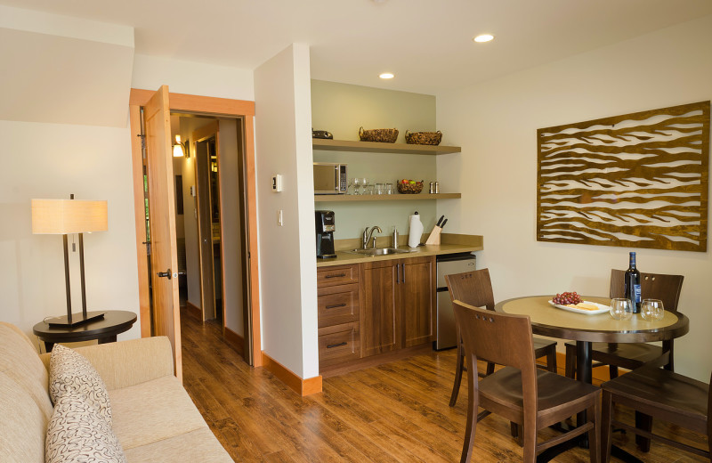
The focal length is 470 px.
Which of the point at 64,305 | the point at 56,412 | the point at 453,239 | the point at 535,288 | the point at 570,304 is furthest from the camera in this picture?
the point at 453,239

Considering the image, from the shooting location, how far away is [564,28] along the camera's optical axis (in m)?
3.05

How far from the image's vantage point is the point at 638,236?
3.31 metres

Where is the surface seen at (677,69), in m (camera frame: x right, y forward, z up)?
(2.11, 3.08, 1.06)

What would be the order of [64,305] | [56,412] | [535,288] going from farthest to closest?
[535,288], [64,305], [56,412]

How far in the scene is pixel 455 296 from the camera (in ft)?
9.85

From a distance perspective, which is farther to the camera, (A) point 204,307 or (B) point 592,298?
(A) point 204,307

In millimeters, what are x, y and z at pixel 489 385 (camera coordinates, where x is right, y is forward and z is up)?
(650, 2299, -750)

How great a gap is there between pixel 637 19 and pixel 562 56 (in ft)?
2.52

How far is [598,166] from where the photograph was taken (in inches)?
138

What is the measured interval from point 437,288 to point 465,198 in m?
1.02

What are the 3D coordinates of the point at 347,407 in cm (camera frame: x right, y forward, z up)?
(-6, 317, -118)

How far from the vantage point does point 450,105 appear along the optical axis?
4.80m

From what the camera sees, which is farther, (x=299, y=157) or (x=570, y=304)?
(x=299, y=157)

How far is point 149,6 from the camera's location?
2.58 metres

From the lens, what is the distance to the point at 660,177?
10.4ft

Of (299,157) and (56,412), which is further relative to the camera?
(299,157)

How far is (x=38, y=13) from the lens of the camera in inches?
103

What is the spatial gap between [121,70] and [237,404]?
2320 mm

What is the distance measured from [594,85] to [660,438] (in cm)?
250

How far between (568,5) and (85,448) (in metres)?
3.04

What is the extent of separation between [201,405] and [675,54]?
155 inches

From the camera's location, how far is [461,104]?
4.68 metres
